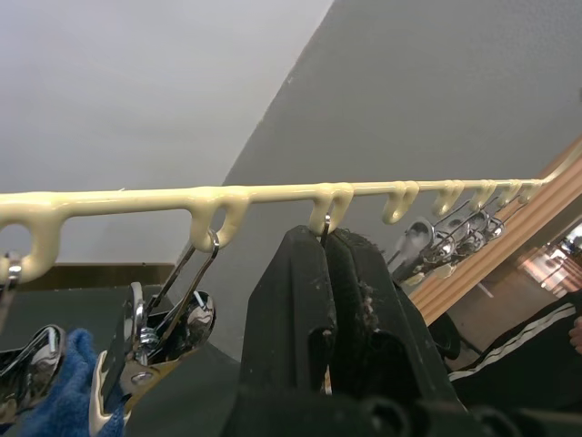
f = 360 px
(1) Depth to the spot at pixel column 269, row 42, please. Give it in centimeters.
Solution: It's 68.2 cm away.
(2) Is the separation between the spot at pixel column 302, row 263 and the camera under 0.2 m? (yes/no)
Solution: yes
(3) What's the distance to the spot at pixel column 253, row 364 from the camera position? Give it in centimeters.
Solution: Around 6.2 cm.
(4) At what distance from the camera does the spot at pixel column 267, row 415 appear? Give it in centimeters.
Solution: The depth is 4.8 cm.
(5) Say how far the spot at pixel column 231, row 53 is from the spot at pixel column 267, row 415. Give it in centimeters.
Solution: I get 68.4 cm.
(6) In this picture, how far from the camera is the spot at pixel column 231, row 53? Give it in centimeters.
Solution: About 64.6 cm.
